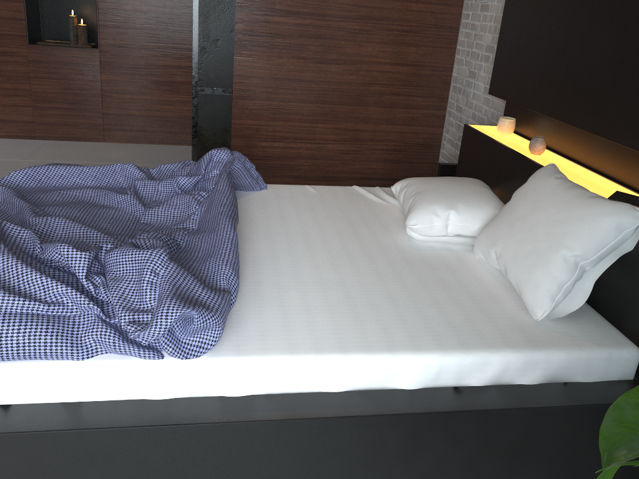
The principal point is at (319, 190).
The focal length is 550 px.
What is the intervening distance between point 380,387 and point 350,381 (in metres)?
0.10

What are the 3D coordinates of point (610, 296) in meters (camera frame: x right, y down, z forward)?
(0.97, 0.35, 1.83)

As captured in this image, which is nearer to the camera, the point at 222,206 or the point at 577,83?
the point at 222,206

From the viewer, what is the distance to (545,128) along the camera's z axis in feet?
8.56

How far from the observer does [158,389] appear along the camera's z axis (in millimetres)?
1403

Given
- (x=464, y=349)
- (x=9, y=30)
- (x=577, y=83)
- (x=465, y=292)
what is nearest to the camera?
(x=464, y=349)

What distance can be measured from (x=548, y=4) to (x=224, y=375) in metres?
2.06

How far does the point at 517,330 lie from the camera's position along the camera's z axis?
167 centimetres

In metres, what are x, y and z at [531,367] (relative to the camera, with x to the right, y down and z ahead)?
(0.61, 0.51, 1.58)

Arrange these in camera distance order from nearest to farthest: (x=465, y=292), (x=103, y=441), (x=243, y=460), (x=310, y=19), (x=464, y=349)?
(x=103, y=441) < (x=243, y=460) < (x=464, y=349) < (x=465, y=292) < (x=310, y=19)

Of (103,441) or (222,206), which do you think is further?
(222,206)

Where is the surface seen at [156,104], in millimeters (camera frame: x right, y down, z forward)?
(-1415, -748, 4799)

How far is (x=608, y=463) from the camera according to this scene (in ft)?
2.94

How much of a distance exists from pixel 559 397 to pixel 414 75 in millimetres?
2653

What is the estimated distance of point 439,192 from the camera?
2321 mm

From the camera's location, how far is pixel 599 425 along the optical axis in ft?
5.12

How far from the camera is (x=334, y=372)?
1480 millimetres

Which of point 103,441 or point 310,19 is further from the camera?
point 310,19

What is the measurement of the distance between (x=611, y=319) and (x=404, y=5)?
2.49 metres

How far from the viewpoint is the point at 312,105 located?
12.4 feet

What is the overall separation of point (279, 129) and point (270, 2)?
2.71 feet

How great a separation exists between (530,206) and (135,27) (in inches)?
148

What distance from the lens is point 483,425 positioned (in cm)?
149
